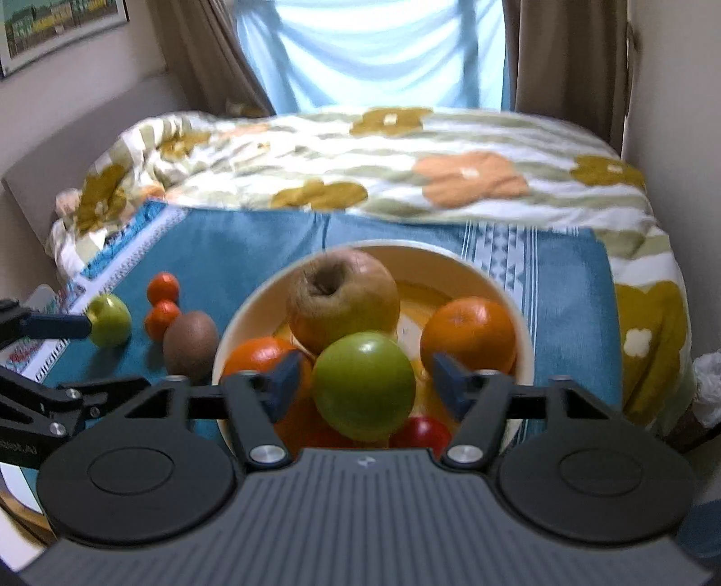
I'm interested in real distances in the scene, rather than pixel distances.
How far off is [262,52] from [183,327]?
175.2 centimetres

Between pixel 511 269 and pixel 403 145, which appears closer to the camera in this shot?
pixel 511 269

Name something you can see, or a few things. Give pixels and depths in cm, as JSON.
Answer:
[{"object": "big brownish apple", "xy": [344, 300], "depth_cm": 19.2}, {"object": "green apple", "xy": [364, 386], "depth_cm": 12.1}, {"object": "red tomatoes", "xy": [422, 431], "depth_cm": 15.8}, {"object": "bowl", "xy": [502, 296], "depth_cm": 21.3}]

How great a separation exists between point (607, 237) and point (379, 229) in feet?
1.61

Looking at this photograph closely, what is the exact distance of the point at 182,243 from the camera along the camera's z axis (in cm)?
39.3

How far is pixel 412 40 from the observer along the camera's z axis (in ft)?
4.01

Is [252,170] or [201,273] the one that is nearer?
[201,273]

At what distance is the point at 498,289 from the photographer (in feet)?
0.71

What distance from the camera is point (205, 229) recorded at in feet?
1.33

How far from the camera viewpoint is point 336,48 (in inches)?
52.57

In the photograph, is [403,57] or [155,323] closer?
[155,323]

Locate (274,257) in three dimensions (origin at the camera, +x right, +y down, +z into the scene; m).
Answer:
(-0.093, -0.020, 0.338)

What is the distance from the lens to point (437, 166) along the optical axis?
0.82 meters

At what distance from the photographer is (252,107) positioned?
1.60m

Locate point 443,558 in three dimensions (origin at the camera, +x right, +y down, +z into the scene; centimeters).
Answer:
(1.1, 3.8, 3.3)

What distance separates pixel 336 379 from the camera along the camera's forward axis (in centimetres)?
12.5

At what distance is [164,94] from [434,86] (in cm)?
138.9

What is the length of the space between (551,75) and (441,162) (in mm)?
733
